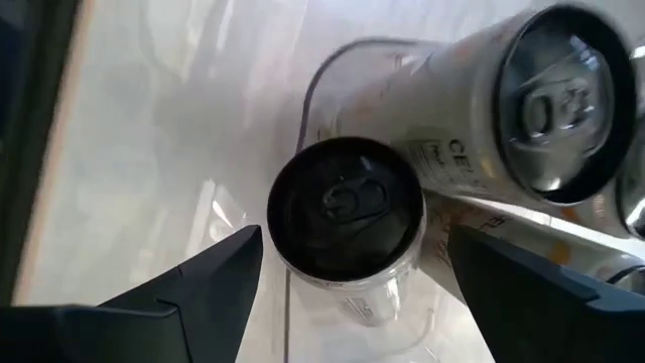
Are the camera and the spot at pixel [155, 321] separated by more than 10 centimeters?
no
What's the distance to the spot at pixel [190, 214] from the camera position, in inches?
approx. 9.0 inches
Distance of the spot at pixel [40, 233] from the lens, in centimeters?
approx. 20.2 centimeters
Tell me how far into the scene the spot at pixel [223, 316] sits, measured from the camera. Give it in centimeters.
approx. 7.6 centimeters
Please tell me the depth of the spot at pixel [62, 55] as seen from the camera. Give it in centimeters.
approx. 18.7 centimeters
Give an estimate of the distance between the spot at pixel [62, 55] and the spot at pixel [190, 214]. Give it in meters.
approx. 0.119 meters
